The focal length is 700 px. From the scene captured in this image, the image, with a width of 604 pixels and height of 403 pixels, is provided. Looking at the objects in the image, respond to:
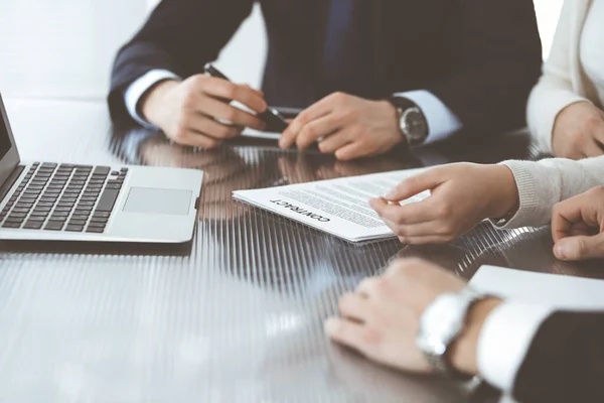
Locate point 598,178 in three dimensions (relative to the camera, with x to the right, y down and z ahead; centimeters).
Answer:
(41, -3, 96)

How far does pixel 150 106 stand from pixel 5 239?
56 cm

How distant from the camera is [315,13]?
5.32 ft

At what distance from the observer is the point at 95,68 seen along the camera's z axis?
2.43 metres

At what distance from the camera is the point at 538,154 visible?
130cm

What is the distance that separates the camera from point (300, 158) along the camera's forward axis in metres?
1.22

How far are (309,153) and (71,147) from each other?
407 millimetres

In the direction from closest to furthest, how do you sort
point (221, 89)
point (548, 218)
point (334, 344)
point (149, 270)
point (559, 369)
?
point (559, 369) < point (334, 344) < point (149, 270) < point (548, 218) < point (221, 89)

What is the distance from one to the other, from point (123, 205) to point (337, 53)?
85cm

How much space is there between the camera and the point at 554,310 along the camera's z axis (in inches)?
22.0

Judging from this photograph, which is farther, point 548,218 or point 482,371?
point 548,218

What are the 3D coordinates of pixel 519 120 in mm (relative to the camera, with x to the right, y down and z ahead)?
(438, -163, 1413)

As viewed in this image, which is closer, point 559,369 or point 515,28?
point 559,369

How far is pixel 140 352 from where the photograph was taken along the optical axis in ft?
2.02

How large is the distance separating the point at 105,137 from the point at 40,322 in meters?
0.66

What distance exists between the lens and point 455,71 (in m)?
1.54

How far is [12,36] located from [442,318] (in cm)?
212

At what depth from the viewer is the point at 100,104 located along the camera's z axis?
1.50 meters

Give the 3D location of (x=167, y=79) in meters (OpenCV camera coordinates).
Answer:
(-0.26, -0.24, 1.37)

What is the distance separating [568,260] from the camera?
2.80 ft

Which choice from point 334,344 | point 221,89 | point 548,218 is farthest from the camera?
point 221,89

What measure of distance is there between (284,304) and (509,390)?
0.81ft
